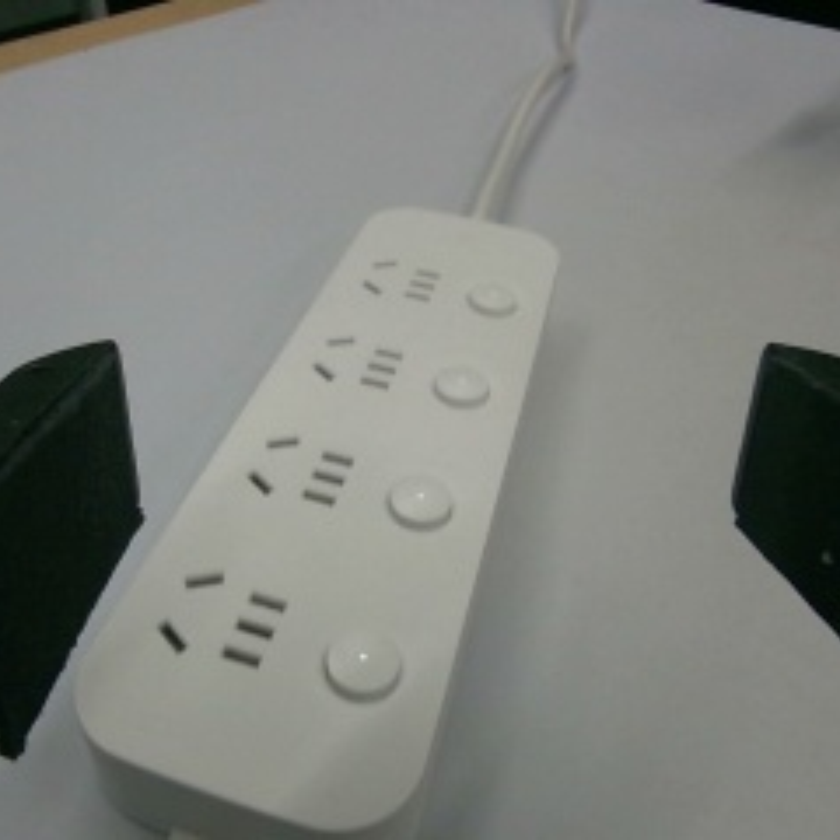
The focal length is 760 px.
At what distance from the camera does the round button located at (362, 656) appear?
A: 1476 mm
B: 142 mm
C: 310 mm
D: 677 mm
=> B
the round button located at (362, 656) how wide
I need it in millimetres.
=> 14 mm
